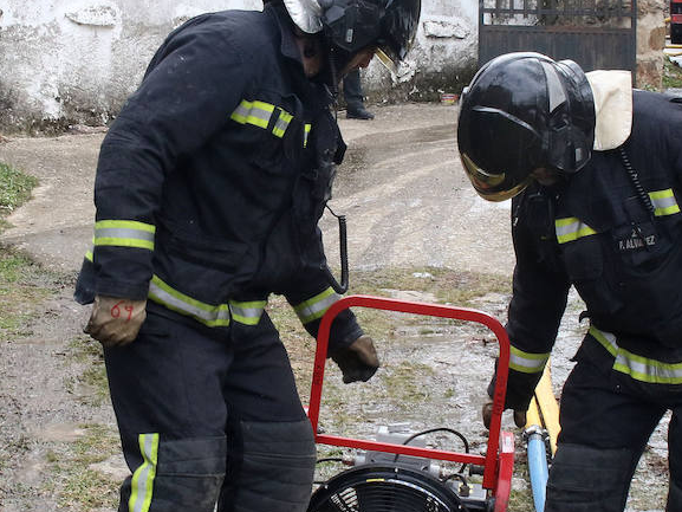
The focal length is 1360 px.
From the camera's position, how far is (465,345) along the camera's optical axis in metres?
7.53

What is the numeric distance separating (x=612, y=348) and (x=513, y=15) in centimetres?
1141

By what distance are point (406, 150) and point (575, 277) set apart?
27.5 feet

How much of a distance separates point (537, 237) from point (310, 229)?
674mm

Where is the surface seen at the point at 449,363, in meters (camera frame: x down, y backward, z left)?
(0.56, -7.19, -0.56)

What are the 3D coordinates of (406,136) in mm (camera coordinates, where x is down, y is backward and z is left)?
(-1132, -13132, -606)

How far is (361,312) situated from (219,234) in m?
4.34

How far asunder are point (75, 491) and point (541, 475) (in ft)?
5.83

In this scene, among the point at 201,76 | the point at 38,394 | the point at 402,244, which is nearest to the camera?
the point at 201,76

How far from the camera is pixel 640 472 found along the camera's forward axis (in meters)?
5.92

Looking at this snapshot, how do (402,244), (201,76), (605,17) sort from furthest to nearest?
(605,17) → (402,244) → (201,76)

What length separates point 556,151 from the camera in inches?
152

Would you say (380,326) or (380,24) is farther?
(380,326)

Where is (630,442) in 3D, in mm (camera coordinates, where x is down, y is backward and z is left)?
(550, -4108, -844)

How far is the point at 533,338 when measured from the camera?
4.30 m

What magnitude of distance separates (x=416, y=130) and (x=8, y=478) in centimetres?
876

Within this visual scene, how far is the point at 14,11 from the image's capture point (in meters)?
12.7

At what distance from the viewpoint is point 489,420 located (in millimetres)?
4188

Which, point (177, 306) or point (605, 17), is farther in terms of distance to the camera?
point (605, 17)

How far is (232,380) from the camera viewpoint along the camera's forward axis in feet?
12.6

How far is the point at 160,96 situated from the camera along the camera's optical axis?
3506 millimetres

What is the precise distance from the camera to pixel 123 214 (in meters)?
3.44

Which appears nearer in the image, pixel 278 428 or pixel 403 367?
pixel 278 428
